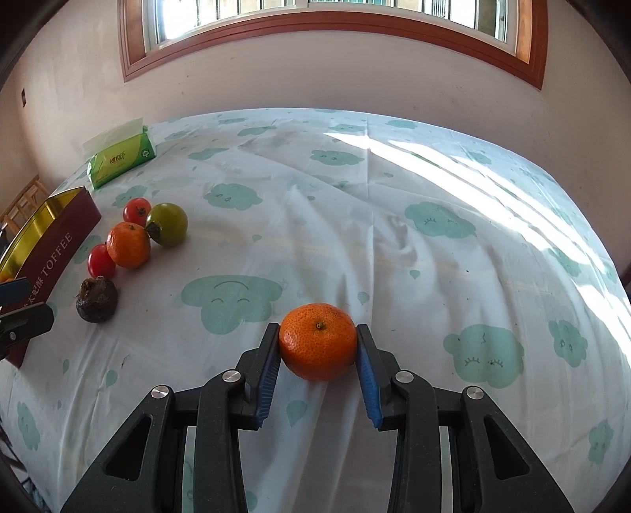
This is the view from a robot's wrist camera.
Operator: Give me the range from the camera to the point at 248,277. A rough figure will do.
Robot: 158 mm
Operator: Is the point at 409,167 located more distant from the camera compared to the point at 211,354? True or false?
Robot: true
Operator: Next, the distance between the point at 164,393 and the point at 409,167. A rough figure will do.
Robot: 309 mm
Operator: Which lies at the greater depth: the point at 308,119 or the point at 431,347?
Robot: the point at 308,119
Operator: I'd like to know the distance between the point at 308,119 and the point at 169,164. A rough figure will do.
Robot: 260 mm
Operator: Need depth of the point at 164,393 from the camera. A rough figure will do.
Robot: 62 mm
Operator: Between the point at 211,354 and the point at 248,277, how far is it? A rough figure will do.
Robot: 58 mm
